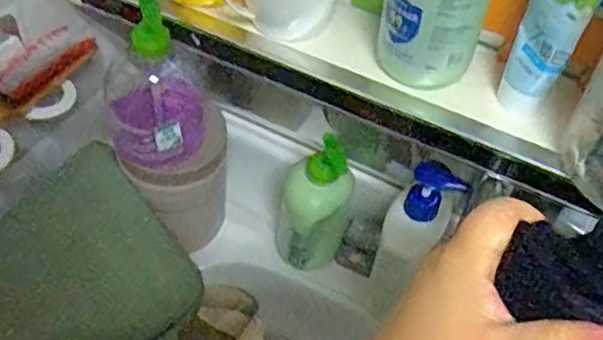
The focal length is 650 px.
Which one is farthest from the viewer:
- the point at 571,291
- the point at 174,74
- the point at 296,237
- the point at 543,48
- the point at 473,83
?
the point at 296,237

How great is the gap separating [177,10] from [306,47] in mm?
106

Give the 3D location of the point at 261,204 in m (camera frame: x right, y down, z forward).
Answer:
(-0.044, 0.038, 0.716)

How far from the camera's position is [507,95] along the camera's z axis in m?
0.471

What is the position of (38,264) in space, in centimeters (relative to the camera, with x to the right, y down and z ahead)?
(-22.2, 8.0, 55.0)

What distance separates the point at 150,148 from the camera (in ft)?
1.863

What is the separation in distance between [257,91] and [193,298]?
0.295m

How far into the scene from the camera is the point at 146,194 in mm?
604

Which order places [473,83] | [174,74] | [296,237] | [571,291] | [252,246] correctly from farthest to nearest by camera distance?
[252,246]
[296,237]
[174,74]
[473,83]
[571,291]

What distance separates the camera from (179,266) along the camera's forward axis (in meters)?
0.626

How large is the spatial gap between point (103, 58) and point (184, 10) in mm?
164

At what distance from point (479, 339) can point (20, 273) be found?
0.403 m

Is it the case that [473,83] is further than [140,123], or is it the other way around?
[140,123]

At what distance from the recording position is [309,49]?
0.516 meters

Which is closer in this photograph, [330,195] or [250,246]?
[330,195]

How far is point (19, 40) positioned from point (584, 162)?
458mm

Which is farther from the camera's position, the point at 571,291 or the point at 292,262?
the point at 292,262

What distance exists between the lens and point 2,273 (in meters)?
0.533

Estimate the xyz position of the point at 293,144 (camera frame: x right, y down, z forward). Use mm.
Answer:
(-9, -28, 711)

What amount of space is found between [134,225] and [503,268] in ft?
1.311

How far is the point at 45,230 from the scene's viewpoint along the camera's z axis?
0.570 metres

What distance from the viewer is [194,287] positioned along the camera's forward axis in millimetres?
636

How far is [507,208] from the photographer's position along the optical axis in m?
0.307
